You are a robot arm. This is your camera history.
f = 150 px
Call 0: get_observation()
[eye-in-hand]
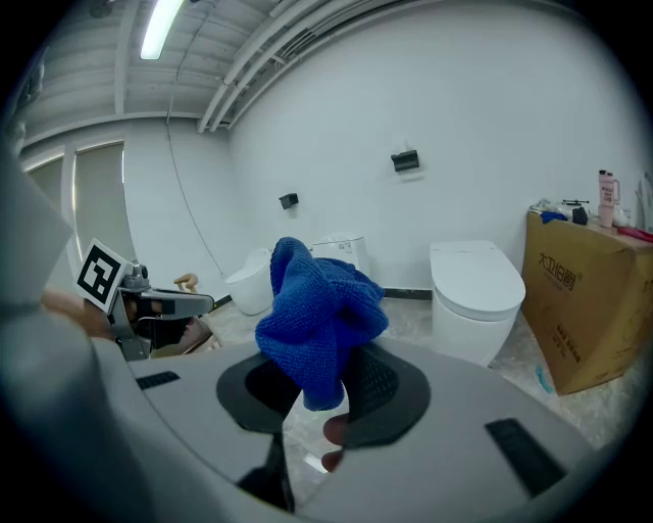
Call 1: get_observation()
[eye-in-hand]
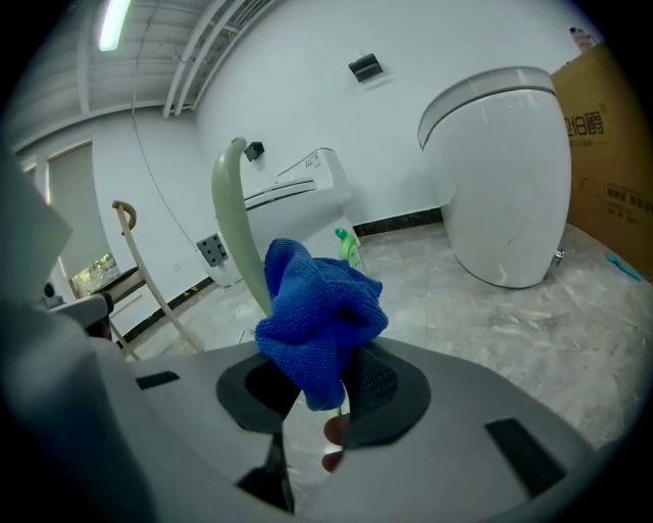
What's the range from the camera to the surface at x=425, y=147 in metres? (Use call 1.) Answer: about 0.46 m
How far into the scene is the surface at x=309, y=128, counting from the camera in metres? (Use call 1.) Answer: about 0.93 m
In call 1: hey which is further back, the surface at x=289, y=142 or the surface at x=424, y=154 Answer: the surface at x=289, y=142
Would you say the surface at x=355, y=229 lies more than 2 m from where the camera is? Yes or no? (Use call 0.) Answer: no
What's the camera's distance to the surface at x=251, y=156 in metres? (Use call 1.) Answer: about 1.18 m
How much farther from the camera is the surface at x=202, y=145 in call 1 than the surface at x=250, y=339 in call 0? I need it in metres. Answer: 0.43 m
